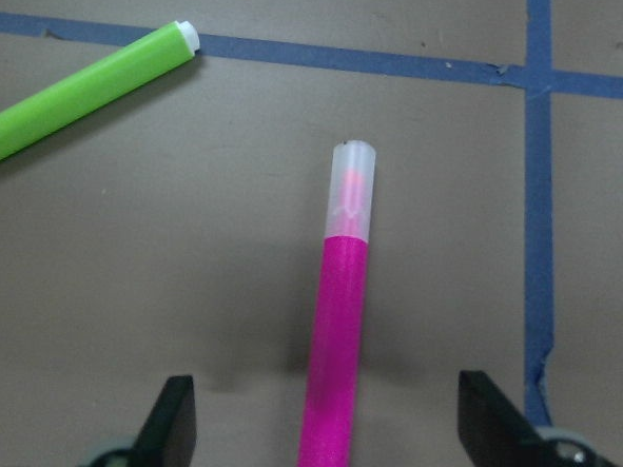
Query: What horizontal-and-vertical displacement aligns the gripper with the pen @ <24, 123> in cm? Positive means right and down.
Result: [-11.1, -8.8]
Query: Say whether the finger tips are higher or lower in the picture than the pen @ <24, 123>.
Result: lower
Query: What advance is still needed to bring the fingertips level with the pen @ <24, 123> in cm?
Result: 3.3
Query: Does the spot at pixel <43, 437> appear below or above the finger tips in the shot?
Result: below
